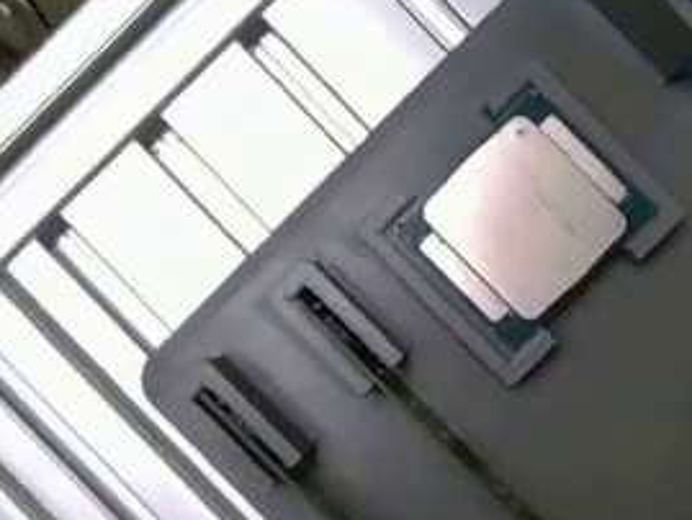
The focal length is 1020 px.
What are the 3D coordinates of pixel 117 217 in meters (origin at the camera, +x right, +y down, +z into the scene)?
(-0.064, -0.011, 0.292)

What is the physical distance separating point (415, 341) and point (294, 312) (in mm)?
38

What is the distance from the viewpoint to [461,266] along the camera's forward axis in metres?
0.263

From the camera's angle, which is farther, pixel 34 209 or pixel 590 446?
pixel 34 209

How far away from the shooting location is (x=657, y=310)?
0.886ft

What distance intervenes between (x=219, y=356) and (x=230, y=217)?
0.132 feet

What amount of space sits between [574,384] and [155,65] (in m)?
0.146

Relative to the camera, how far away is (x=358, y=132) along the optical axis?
289 millimetres

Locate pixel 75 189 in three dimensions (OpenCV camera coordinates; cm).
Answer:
(-7.6, -1.9, 29.4)

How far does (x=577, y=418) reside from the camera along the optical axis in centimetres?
26.9

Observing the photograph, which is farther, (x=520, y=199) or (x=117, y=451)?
(x=117, y=451)

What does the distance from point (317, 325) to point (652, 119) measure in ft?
0.350

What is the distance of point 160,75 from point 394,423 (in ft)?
0.383

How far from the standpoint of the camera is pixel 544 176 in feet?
0.861

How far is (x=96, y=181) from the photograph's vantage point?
29.4cm

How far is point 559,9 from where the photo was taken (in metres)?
0.280

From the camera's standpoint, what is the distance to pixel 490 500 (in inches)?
10.58

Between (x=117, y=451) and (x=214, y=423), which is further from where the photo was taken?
(x=117, y=451)

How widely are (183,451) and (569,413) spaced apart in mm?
109

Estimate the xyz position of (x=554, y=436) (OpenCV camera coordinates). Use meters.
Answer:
(0.057, 0.048, 0.269)

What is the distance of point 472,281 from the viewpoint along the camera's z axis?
26.3cm
